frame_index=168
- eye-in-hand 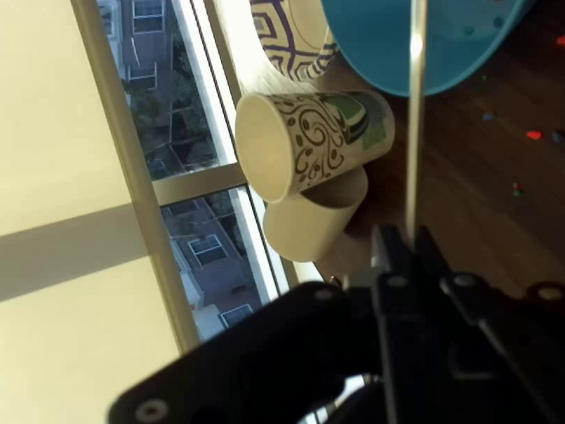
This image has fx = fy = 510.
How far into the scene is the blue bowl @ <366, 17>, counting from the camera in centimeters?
35.4

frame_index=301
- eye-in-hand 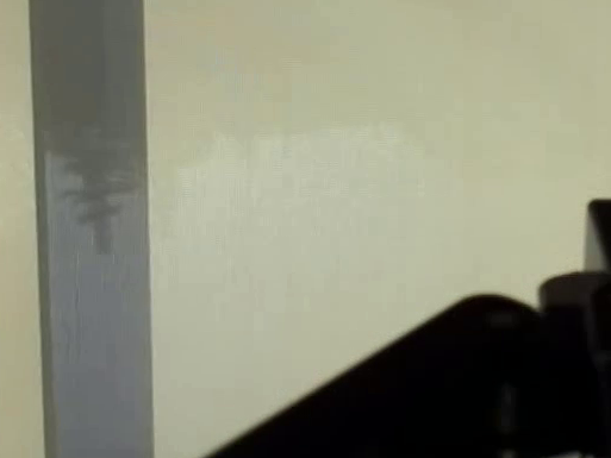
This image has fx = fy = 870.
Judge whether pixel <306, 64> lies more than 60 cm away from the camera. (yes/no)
yes

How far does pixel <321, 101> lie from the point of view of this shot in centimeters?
86.1

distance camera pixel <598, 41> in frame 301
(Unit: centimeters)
95.5

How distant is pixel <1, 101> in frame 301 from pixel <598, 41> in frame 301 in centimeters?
61.7

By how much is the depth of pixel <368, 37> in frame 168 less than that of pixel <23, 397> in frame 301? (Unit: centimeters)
47.4

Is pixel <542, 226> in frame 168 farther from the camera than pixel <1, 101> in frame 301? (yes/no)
no

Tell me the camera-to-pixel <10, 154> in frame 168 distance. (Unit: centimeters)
77.9

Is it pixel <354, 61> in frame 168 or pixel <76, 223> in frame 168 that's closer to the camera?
pixel <354, 61> in frame 168

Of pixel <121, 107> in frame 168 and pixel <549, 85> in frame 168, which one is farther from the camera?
pixel <121, 107> in frame 168

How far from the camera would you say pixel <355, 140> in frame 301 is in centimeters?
88.2

